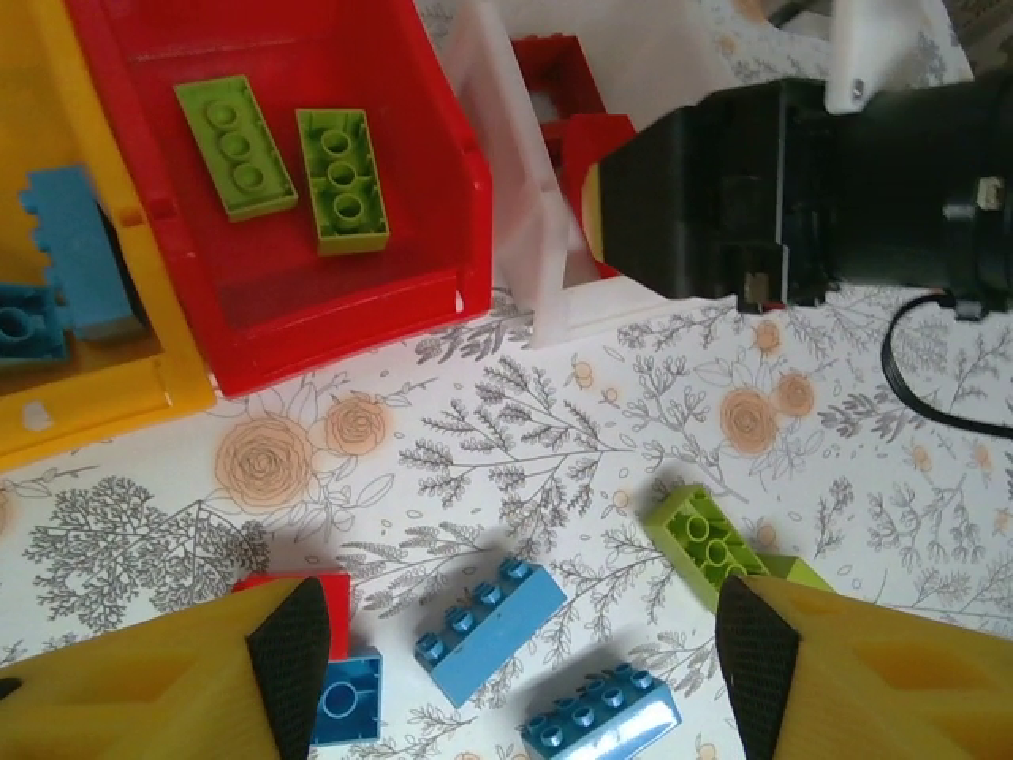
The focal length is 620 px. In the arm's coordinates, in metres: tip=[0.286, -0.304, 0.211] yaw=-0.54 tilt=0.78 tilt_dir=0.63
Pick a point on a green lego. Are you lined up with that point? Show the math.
Green lego: pixel (706, 543)
Where the gripper would land if it went straight down: (362, 565)
Error right in the picture: about 0.162 m
Error up in the picture: about 0.007 m
Picture right, in the arm's axes = (cos(yaw), sin(yaw)) = (cos(-0.54), sin(-0.54)) = (0.858, -0.514)
Picture up, in the arm's axes = (-sin(yaw), cos(yaw)) = (0.514, 0.858)
Move = error right * picture right + error up * picture up = 0.162 * (0.858, -0.514) + 0.007 * (0.514, 0.858) = (0.143, -0.077) m
New position = tip + move = (0.286, -0.304) + (0.143, -0.077) = (0.429, -0.381) m
Length of the move = sqrt(0.143^2 + (-0.077)^2) = 0.162 m
Lined up (within 0.02 m)? 0.162 >= 0.02, so no
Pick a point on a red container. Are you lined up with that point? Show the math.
Red container: pixel (317, 325)
Where the gripper would land if it went straight down: (362, 565)
Error right in the picture: about -0.028 m
Error up in the picture: about 0.093 m
Picture right, in the arm's axes = (cos(yaw), sin(yaw)) = (cos(-0.54), sin(-0.54)) = (0.858, -0.514)
Picture up, in the arm's axes = (-sin(yaw), cos(yaw)) = (0.514, 0.858)
Move = error right * picture right + error up * picture up = -0.028 * (0.858, -0.514) + 0.093 * (0.514, 0.858) = (0.024, 0.094) m
New position = tip + move = (0.286, -0.304) + (0.024, 0.094) = (0.310, -0.210) m
Length of the move = sqrt(0.024^2 + 0.094^2) = 0.097 m
Lined up (within 0.02 m)? 0.097 >= 0.02, so no
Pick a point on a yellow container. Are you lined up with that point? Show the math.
Yellow container: pixel (95, 420)
Where the gripper would land if it went straight down: (362, 565)
Error right in the picture: about -0.101 m
Error up in the picture: about 0.052 m
Picture right, in the arm's axes = (cos(yaw), sin(yaw)) = (cos(-0.54), sin(-0.54)) = (0.858, -0.514)
Picture up, in the arm's axes = (-sin(yaw), cos(yaw)) = (0.514, 0.858)
Move = error right * picture right + error up * picture up = -0.101 * (0.858, -0.514) + 0.052 * (0.514, 0.858) = (-0.060, 0.097) m
New position = tip + move = (0.286, -0.304) + (-0.060, 0.097) = (0.226, -0.207) m
Length of the move = sqrt((-0.060)^2 + 0.097^2) = 0.114 m
Lined up (within 0.02 m)? 0.114 >= 0.02, so no
